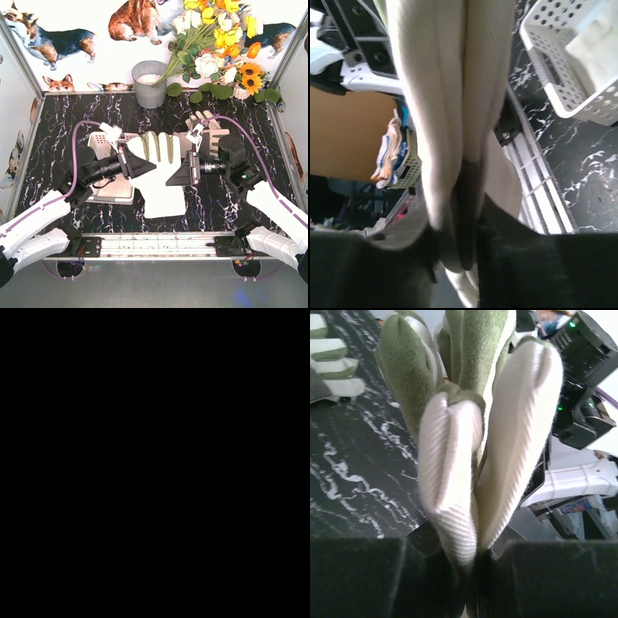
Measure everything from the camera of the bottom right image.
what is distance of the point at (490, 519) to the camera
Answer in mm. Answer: 70 millimeters
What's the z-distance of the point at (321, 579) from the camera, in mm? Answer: 31 millimeters
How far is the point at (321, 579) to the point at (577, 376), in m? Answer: 0.287 meters
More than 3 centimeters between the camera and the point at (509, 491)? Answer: Yes
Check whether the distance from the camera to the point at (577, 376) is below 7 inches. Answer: No
